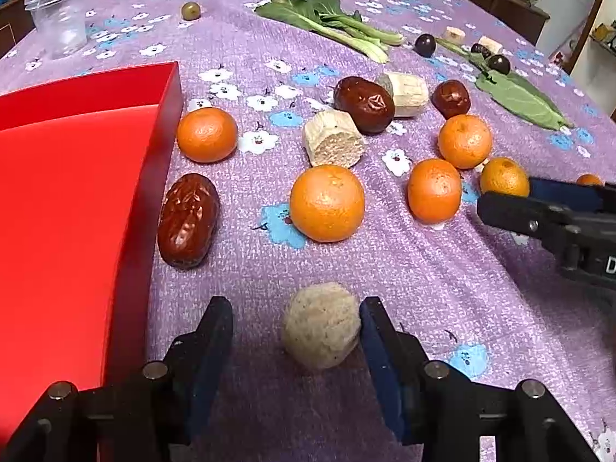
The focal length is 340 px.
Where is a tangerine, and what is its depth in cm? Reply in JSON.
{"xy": [326, 202], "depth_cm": 14.1}
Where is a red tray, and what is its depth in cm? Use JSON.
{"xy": [62, 306], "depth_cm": 12.1}
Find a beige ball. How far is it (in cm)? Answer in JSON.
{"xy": [320, 323], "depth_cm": 10.9}
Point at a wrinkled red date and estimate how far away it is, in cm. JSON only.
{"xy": [189, 212], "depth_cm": 13.3}
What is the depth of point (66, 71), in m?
0.255
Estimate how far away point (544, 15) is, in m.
1.088
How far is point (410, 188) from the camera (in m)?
0.161
